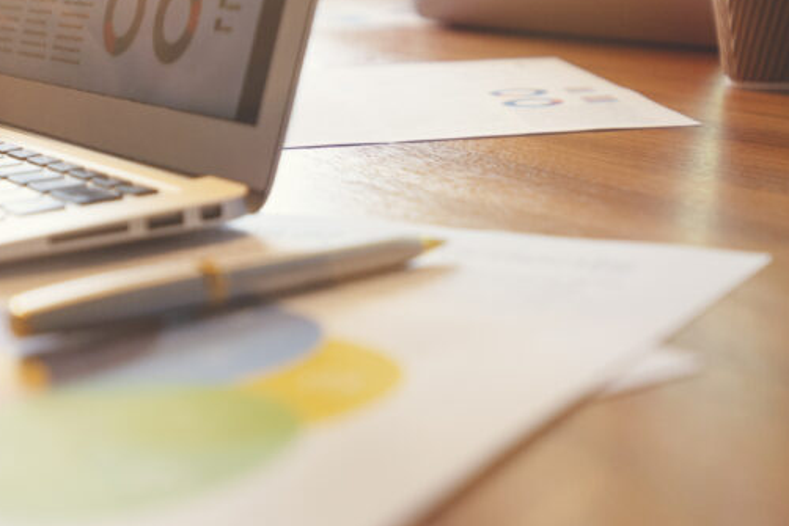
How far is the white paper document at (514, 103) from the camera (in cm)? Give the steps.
Edge pixels: (285, 141), (694, 121)
Real size parallel to the image plane ≈ 26.8 cm
Size in pixels = √((694 - 285)² + (141 - 121)²) = 409 px
Focal length ≈ 1150 px
Depth = focal length · real size / size in pixels = 1150 · 26.8 / 409 = 75.4 cm
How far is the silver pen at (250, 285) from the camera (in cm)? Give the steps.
Edge pixels: (7, 318), (439, 244)
Real size parallel to the image plane ≈ 13.6 cm
Size in pixels = √((439 - 7)² + (318 - 244)²) = 438 px
Depth = focal length · real size / size in pixels = 1150 · 13.6 / 438 = 35.7 cm
